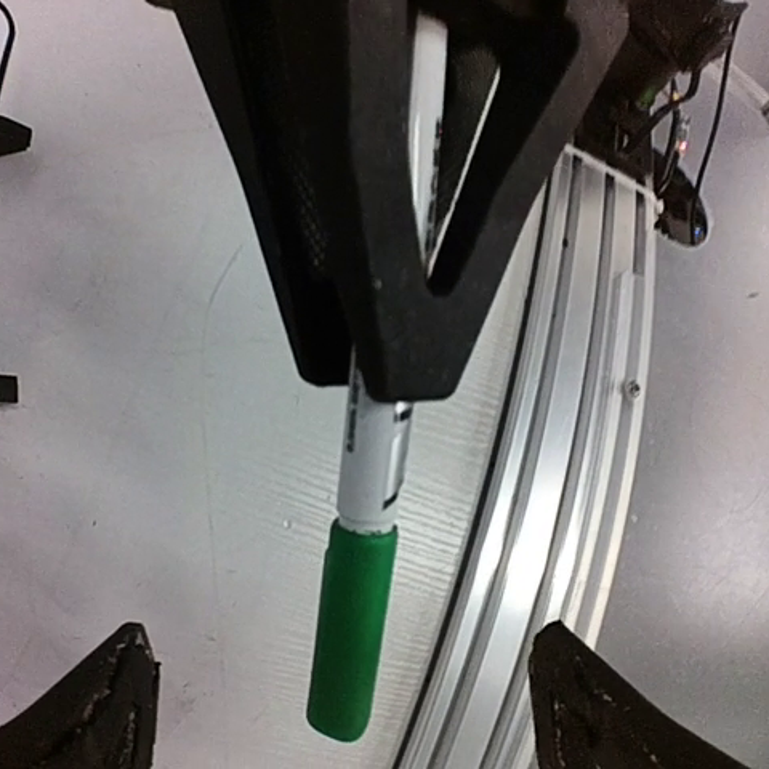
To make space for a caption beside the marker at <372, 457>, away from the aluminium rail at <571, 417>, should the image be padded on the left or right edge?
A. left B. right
A
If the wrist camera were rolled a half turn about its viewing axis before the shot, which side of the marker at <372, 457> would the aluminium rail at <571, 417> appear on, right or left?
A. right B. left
B
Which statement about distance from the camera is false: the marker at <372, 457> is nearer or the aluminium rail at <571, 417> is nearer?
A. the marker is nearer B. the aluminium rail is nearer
B
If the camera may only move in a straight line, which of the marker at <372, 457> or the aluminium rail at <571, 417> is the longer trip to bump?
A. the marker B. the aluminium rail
B
